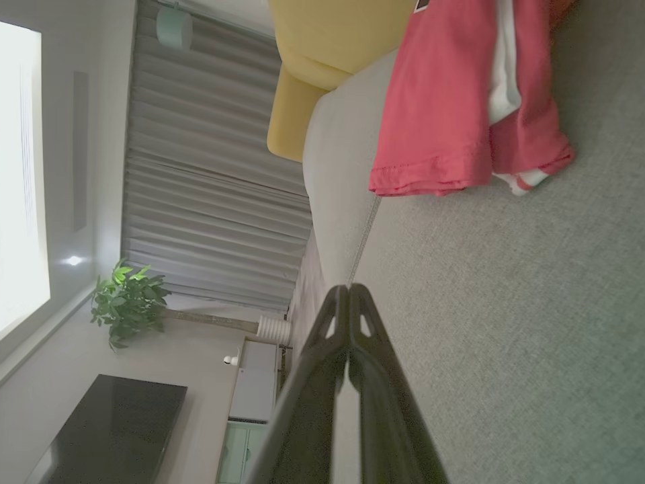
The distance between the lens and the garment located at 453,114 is 0.6 ft.
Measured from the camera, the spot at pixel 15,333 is 9.4 ft away.
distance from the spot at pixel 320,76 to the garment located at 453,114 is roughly 6.1 ft
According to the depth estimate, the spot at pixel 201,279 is 13.8 ft from the camera.
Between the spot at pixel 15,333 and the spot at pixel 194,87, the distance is 9.0 ft.
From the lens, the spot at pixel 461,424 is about 0.5 ft away.
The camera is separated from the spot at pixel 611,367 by 0.3 ft.
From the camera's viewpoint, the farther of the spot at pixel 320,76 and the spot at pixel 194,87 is the spot at pixel 194,87.
